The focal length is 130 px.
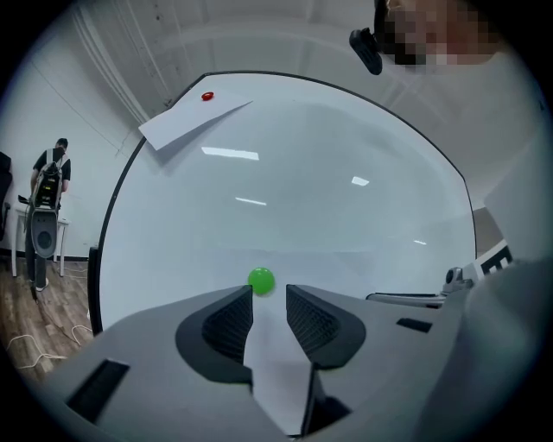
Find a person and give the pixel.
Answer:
[66, 167]

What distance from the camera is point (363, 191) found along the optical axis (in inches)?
6.74

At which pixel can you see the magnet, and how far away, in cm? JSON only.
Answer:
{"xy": [260, 280], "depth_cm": 13.7}

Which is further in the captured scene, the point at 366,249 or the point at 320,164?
the point at 320,164

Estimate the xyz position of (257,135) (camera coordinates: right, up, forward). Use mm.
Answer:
(-30, 138, 185)

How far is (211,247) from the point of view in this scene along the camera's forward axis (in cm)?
15.0

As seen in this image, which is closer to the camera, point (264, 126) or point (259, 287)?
point (259, 287)

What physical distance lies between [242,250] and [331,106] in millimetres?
323

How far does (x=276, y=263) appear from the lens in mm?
149

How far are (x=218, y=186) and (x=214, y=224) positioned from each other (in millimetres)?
52

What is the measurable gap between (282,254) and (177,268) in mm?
139

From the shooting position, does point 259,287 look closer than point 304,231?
Yes

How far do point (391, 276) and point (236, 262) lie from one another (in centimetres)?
22.2

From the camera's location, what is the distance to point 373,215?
16.5 cm

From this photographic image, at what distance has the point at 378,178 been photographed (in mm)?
177

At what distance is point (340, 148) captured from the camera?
0.607ft

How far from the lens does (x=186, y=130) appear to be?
7.03 inches

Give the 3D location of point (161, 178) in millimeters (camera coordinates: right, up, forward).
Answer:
(-187, 70, 166)

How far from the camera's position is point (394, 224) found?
163 millimetres
